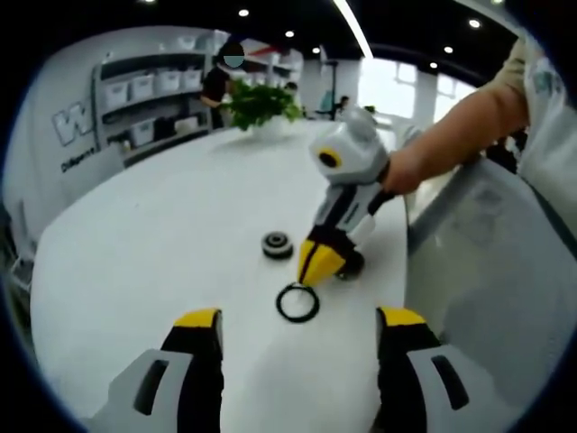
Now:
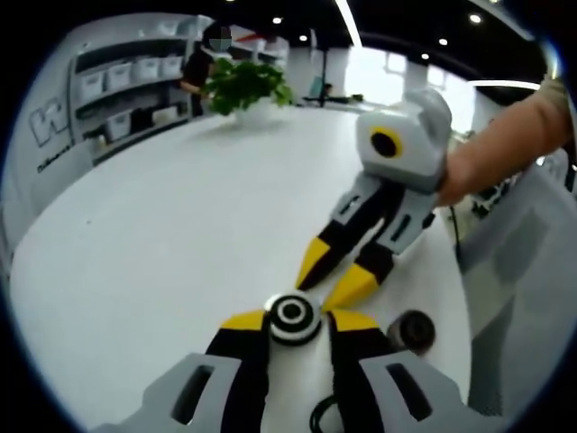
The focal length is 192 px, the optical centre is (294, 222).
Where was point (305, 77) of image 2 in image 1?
[316, 91]
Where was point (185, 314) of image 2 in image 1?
[216, 247]
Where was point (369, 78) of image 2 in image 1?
[381, 89]
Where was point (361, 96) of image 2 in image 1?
[372, 108]
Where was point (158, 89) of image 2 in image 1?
[179, 100]
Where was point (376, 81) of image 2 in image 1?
[388, 92]
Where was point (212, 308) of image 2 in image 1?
[232, 244]
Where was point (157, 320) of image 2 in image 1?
[197, 252]
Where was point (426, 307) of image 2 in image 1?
[367, 255]
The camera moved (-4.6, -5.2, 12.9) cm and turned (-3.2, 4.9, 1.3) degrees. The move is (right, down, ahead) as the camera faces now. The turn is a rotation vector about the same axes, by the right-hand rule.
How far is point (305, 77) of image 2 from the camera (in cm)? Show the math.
In image 1: (316, 91)
Lens distortion: too large to triangulate
Depth ≈ 383.7 cm
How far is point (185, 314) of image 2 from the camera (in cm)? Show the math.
In image 1: (216, 247)
Lens distortion: too large to triangulate
Depth ≈ 13.1 cm
